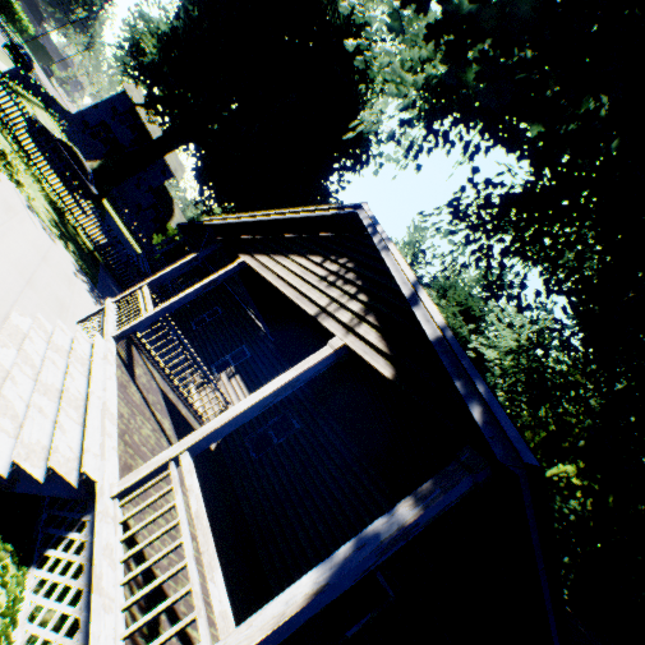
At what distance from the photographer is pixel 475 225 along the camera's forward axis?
10.5 m

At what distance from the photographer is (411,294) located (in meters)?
4.87

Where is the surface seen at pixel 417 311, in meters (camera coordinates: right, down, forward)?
(1.05, -0.12, 4.57)

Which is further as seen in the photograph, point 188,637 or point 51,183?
point 51,183

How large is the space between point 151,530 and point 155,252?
29.2m

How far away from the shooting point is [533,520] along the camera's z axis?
3034mm

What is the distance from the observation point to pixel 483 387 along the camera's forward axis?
327 cm

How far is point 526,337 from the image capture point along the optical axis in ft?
44.4

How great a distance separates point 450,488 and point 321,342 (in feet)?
12.7

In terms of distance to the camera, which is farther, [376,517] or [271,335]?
[271,335]

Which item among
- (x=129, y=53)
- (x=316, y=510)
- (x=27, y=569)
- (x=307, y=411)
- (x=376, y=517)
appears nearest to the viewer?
(x=27, y=569)

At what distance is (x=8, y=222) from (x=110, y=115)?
4356cm

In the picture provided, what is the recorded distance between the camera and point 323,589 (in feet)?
10.2

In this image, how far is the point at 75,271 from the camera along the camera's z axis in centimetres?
1402

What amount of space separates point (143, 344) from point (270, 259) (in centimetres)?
537

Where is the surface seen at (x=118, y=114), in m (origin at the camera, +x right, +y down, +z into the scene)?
(-23.15, -23.50, 45.84)

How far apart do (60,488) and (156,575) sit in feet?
5.14

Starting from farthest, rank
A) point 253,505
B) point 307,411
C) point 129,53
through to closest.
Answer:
point 129,53 > point 307,411 > point 253,505

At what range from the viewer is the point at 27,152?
16.9m

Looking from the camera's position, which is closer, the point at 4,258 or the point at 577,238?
the point at 4,258

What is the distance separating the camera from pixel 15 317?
739cm

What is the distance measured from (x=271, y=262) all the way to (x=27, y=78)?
3150cm

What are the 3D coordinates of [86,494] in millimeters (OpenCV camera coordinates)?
(-2959, 2163, 5031)
